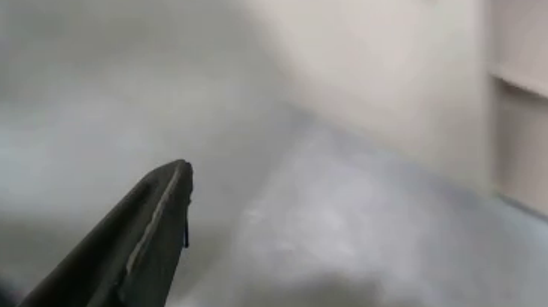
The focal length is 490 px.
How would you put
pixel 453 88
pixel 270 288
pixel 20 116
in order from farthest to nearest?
pixel 270 288 > pixel 20 116 > pixel 453 88

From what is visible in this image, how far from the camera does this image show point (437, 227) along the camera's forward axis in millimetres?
843

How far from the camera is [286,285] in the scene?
36.38 inches

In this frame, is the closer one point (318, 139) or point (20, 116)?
point (20, 116)

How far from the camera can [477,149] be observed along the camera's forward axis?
0.519 metres

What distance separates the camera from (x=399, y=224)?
0.875 meters

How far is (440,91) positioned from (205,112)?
458 mm

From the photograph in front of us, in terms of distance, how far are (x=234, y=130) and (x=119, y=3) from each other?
33.5 cm

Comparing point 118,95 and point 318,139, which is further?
point 318,139

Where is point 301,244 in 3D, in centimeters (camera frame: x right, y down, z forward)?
(5.5, 17.5, 94.4)

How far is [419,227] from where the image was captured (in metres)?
0.857

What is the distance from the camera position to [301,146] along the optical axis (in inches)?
40.78

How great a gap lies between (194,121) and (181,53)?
0.140 metres

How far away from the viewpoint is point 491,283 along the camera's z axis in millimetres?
764

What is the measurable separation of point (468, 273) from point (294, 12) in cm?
52.7

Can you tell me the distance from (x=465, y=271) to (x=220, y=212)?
0.466 metres

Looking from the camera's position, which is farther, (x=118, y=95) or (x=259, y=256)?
(x=259, y=256)

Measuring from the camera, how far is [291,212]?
0.983 metres

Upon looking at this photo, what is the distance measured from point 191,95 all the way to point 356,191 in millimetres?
357

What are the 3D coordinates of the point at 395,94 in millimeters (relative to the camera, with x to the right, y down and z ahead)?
(134, -65, 537)

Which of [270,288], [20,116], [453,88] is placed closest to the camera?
[453,88]

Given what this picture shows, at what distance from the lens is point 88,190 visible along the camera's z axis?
74.9 centimetres

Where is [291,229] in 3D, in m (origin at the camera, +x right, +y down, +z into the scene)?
(0.035, 0.149, 0.968)
